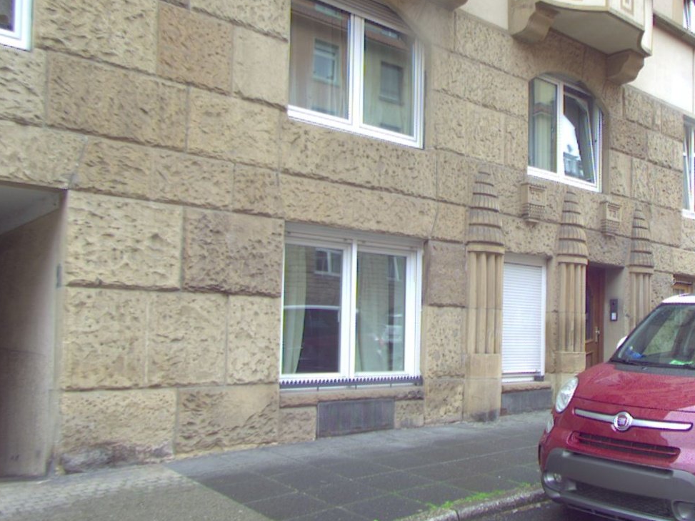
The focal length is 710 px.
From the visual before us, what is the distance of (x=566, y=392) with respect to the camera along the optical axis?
5.06 metres

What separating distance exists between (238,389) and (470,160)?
411cm

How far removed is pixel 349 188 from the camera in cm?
782

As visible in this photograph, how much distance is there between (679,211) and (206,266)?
9.03 meters

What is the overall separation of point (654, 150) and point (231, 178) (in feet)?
26.0

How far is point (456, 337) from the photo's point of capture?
8.66 metres

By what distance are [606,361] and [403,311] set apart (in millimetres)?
3764

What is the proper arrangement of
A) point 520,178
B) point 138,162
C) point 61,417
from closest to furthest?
point 61,417 → point 138,162 → point 520,178

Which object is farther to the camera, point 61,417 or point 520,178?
point 520,178

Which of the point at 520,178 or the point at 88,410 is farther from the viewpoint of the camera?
the point at 520,178

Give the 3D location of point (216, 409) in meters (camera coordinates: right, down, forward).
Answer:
(-1.22, 1.36, 6.75)

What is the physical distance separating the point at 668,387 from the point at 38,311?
5.39 m

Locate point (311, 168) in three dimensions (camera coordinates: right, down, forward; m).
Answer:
(-0.37, -0.91, 7.50)

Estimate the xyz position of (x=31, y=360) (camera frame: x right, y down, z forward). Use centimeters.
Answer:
(-291, 90, 675)

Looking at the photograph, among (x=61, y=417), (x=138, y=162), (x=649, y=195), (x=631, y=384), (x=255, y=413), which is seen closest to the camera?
(x=631, y=384)

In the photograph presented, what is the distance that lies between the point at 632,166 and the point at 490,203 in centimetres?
378

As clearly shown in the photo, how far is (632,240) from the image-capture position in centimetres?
1122

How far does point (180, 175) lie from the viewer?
665 cm

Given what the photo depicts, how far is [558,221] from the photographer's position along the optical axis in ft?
33.0

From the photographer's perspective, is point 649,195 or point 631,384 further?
point 649,195

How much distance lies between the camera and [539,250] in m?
9.72

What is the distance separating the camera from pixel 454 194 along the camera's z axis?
8731 millimetres

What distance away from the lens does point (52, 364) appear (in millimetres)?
6206
